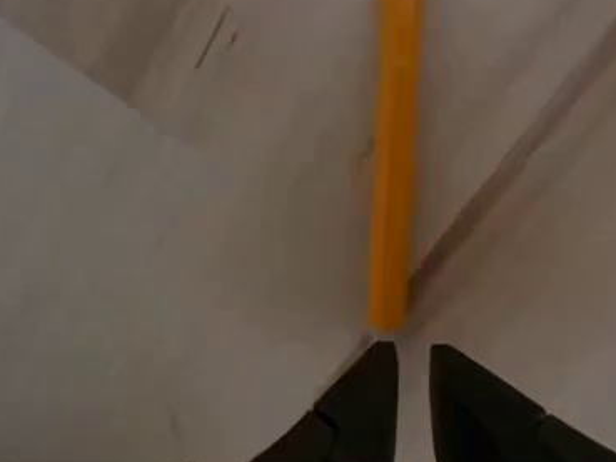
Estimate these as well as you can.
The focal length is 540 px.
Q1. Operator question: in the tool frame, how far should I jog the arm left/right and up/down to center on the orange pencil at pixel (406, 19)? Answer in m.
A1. 0.004 meters left, 0.067 meters up

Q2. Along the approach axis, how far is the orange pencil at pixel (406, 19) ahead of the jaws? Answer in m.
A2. 0.010 meters

